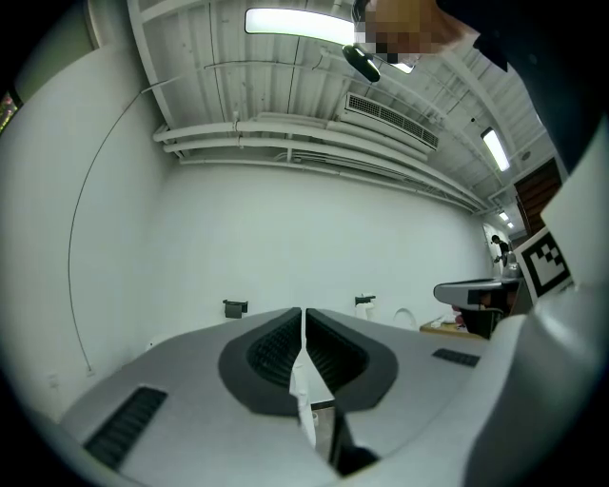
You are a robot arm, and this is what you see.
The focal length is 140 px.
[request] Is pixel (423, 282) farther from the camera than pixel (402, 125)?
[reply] Yes
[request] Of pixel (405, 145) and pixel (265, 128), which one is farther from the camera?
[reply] Given pixel (265, 128) and pixel (405, 145), the farther one from the lens is pixel (405, 145).
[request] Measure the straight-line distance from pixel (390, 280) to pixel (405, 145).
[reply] The distance of pixel (390, 280) from pixel (405, 145) is about 1.55m.
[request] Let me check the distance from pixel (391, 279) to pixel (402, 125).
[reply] The Euclidean distance from pixel (391, 279) to pixel (402, 125) measures 1.64m.
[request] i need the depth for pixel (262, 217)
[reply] Relative to the camera, pixel (262, 217) sits at a depth of 1.34m.
